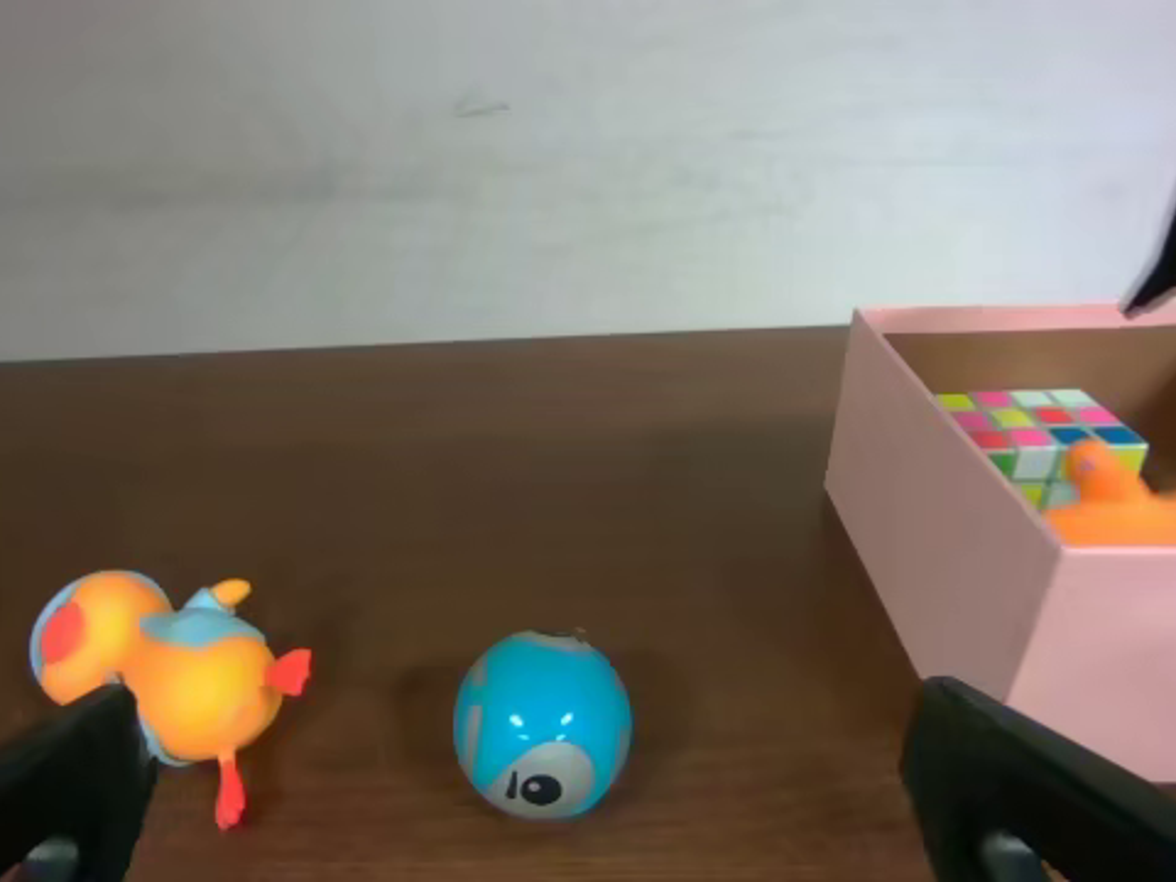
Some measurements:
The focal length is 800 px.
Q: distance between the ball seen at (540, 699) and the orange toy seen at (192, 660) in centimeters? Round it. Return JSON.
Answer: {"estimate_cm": 12}
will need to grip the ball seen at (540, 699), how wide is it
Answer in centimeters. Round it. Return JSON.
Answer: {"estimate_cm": 6}
